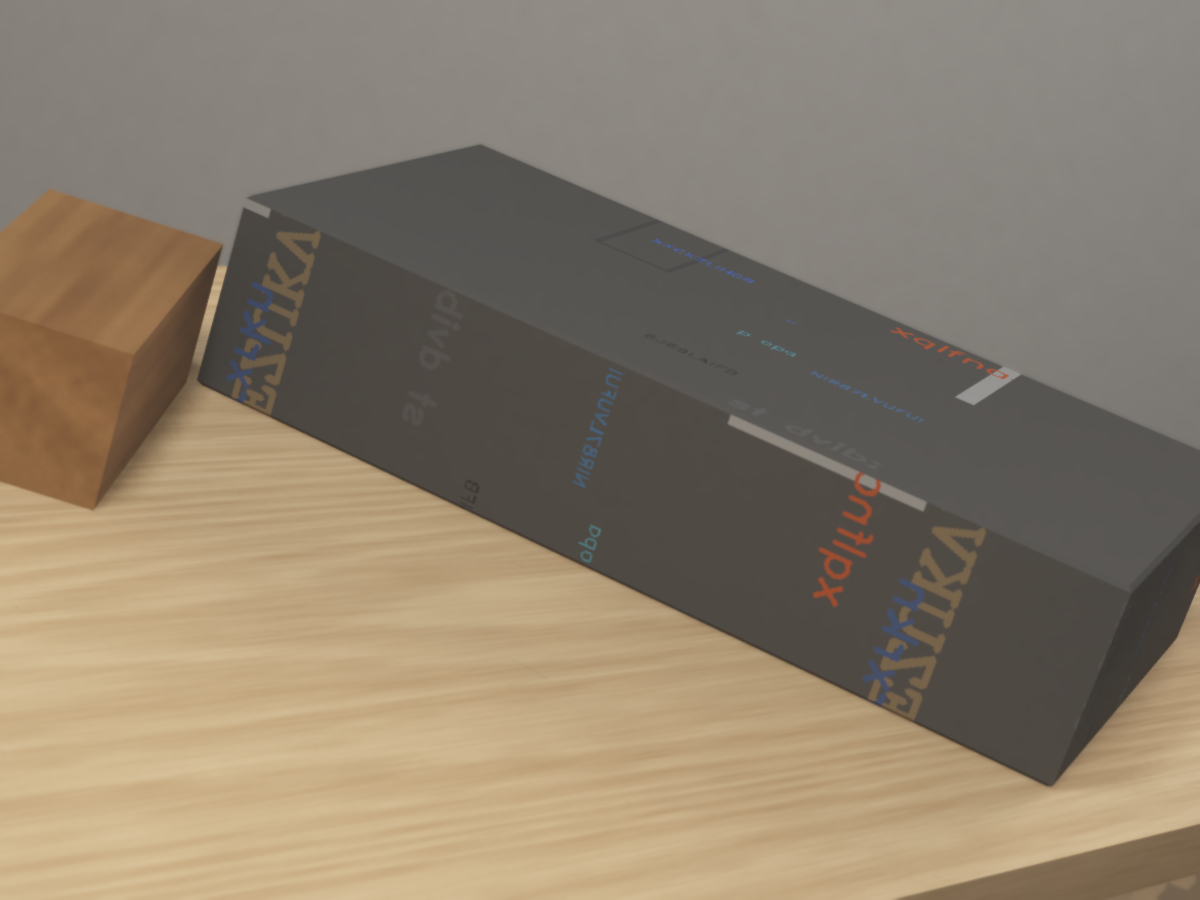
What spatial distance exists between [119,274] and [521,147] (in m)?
3.636

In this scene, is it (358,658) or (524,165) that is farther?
(524,165)

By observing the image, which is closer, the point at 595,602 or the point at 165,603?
the point at 165,603

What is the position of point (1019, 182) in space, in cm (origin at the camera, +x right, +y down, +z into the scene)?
(68.1, -43.4, 443.1)

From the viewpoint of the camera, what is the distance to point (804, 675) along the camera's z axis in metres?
0.438

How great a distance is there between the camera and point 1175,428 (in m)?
4.796

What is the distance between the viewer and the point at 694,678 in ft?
1.391

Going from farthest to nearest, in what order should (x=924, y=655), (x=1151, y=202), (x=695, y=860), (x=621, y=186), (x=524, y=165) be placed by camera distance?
(x=1151, y=202) > (x=621, y=186) > (x=524, y=165) > (x=924, y=655) > (x=695, y=860)

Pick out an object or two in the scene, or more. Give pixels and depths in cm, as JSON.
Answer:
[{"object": "box", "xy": [723, 442], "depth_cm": 43.6}]

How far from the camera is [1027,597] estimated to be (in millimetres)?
421

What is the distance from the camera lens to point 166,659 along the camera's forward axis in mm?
377

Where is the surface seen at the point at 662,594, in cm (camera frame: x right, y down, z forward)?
(1.0, 2.4, 44.6)

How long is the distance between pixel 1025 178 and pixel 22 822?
13.791 feet

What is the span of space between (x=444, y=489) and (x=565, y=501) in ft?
0.073

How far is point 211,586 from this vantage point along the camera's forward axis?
402mm

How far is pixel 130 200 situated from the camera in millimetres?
3842

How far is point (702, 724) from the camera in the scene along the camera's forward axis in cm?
40.9

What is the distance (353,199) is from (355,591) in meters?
0.091
